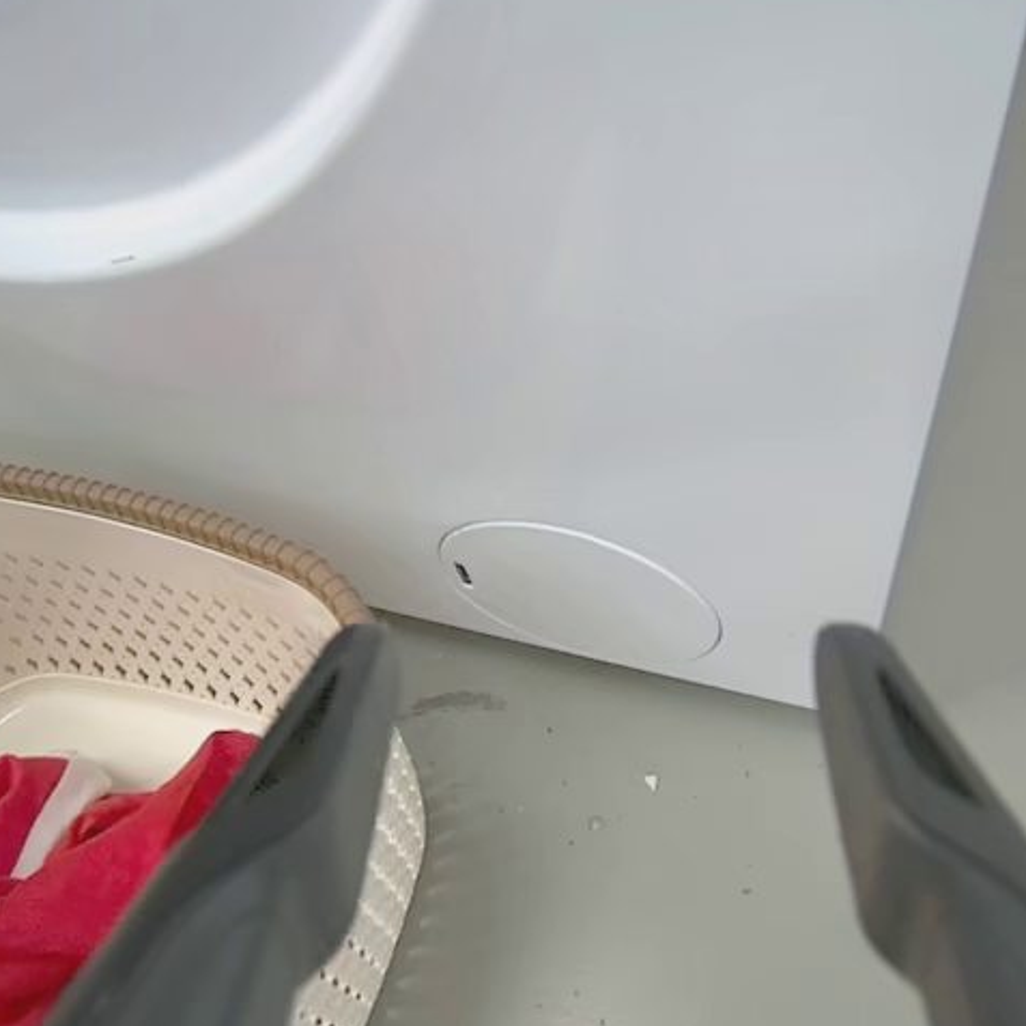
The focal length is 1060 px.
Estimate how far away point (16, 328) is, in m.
0.378
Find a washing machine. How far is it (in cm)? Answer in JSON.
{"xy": [508, 218], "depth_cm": 25.8}
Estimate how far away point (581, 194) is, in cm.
24.5
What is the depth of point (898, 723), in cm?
9.5
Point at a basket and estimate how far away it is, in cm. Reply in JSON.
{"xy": [78, 629], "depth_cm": 50.7}
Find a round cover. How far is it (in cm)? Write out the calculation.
Location: (577, 588)
Edge pixels: (437, 559), (721, 626)
Span in pixels = √((721 - 437)² + (626 - 559)²) = 292 px
Real span ≈ 11.9 cm
Depth = focal length × real span / span in pixels = 1060 × 11.9 / 292 = 43.2 cm
